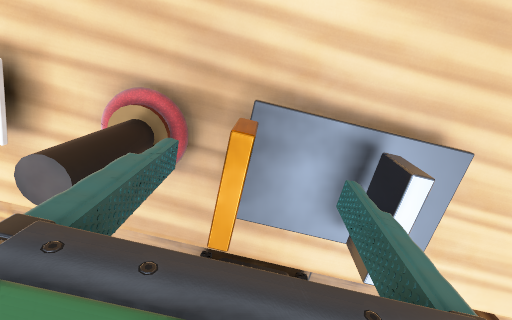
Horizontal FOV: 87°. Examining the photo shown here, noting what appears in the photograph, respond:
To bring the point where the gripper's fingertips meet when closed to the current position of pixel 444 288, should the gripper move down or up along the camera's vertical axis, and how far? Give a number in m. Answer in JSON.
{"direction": "down", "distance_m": 0.039}

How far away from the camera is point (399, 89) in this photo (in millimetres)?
283

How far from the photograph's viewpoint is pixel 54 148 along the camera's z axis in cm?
17.0

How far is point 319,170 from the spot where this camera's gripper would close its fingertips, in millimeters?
90

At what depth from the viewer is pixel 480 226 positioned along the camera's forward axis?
328mm

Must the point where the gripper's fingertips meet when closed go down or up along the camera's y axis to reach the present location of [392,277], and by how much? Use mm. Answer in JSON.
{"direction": "down", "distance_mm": 42}

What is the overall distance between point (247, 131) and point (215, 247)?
0.097 metres

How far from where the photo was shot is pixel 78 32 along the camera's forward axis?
0.925ft

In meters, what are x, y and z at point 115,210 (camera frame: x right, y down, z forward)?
(-0.064, 0.023, 0.123)

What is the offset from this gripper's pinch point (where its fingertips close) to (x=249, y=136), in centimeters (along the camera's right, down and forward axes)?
(-0.7, -2.7, -2.1)

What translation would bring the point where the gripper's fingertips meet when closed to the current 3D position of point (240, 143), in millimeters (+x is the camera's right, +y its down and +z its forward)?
(-14, -22, -19)

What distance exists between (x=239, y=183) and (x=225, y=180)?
1.0 cm

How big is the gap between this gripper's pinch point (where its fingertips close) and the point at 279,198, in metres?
0.086

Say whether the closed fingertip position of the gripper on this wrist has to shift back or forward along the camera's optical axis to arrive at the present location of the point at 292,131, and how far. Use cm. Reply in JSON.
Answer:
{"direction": "forward", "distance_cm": 5.5}

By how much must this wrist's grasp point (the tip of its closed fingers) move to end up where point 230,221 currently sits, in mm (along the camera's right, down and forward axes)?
(-23, 37, 1)

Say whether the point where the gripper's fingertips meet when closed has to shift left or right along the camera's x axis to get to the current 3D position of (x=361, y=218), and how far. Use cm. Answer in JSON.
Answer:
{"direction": "right", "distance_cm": 6.1}

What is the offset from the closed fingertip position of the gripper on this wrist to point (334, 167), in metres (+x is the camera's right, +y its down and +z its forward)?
(0.076, -0.003, 0.064)

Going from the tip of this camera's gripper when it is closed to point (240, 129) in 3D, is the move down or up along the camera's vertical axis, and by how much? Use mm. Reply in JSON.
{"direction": "up", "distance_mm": 33}

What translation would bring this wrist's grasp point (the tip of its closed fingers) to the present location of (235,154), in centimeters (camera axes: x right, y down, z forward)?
(-1.7, -1.5, -1.6)
